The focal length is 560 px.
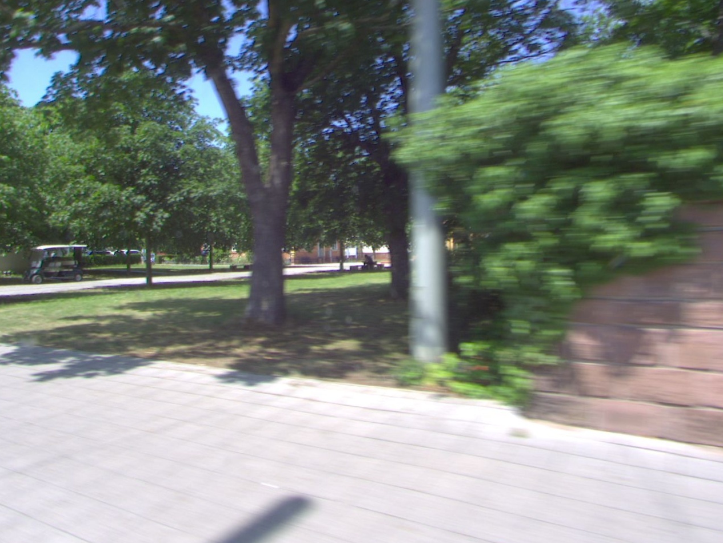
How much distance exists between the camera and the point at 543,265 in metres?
4.02

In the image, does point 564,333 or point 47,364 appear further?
point 47,364

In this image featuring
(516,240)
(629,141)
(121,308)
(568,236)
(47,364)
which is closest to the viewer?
(629,141)

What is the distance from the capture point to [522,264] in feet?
13.1

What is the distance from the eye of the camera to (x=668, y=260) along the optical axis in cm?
374

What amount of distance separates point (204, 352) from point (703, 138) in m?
5.83

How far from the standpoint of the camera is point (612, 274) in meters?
3.92

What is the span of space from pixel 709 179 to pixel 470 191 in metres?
1.48

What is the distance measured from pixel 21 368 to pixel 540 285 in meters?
5.88

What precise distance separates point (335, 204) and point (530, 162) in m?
12.5

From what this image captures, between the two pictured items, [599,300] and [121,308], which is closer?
[599,300]

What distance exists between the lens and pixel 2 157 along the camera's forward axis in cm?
1499

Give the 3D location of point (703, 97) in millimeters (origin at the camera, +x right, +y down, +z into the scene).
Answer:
(2018, -995, 3512)

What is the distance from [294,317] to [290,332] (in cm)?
84

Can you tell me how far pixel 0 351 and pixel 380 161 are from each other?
9.95m

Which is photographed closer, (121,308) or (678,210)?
(678,210)

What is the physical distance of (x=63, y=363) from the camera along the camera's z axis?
21.8 ft

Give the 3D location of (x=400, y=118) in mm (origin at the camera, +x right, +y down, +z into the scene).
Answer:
(288, -1117, 4295)

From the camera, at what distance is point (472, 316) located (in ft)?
23.6

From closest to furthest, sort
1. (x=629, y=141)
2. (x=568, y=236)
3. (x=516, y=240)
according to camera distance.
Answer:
(x=629, y=141), (x=568, y=236), (x=516, y=240)

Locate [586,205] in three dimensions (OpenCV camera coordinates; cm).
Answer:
(148, -42, 388)

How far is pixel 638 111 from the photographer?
3.44 meters

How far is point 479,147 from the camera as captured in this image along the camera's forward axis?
3.89 m
